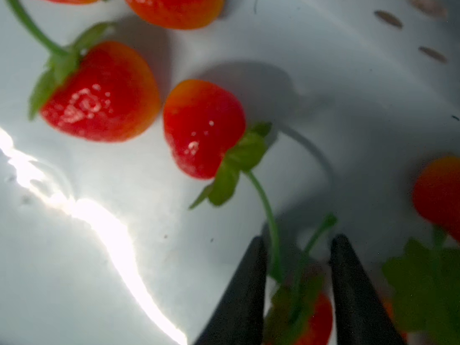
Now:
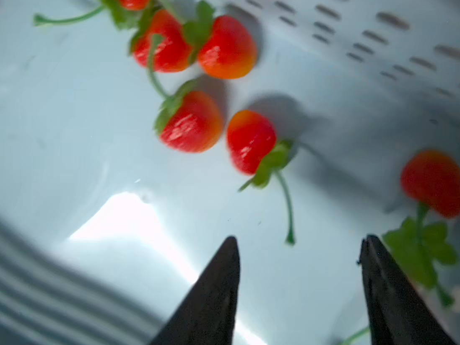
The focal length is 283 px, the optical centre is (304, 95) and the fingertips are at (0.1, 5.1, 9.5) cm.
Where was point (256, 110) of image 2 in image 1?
[215, 80]
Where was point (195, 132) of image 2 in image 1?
[108, 113]
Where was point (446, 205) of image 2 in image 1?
out of view
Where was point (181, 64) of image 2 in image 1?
out of view
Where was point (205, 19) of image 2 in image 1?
out of view
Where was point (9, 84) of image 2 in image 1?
out of view
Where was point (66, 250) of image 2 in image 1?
out of view
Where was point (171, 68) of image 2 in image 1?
out of view
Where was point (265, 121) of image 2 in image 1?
[229, 99]
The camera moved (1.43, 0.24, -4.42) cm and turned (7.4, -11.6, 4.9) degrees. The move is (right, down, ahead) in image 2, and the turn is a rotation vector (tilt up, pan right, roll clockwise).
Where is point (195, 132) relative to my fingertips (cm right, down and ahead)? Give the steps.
Same point in image 1: (108, 113)
Lens distortion: small
Corrected for the turn = (108, 113) rotated by (-7.4, 11.6, -4.9) degrees = (184, 159)
Disparity in y = 159 - 132 = 27 px
Pixels from centre = 159 - 95 = 64 px
Depth = (focal length * move down - pixels from centre * move ahead) / disparity = (283 * 0.24 - 64 * (-4.42)) / 27 = (67.92 - (-282.88)) / 27 = 350.8 / 27 = 13.0 cm
Right of the camera = (x - centre x) * depth / focal length = (195 - 304) * 13.0 / 283 = -5.0 cm
Down from the camera = (y - centre y) * depth / focal length = (132 - 95) * 13.0 / 283 = 1.7 cm
Offset = (right, down, depth) - fingertips = (-5.0, 1.7, 13.0) - (0.1, 5.1, 9.5) = (-5.1, -3.4, 3.5) cm
Between the fingers? no
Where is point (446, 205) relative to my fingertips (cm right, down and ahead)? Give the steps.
Same point in image 1: out of view, so can't triangulate
Depth ≈ 12.0 cm
Right of the camera ≈ 6.0 cm
Down from the camera ≈ 4.4 cm
Offset = (right, down, depth) - fingertips = (6.0, 4.4, 12.0) - (0.1, 5.1, 9.5) = (5.9, -0.7, 2.5) cm
Between the fingers? no
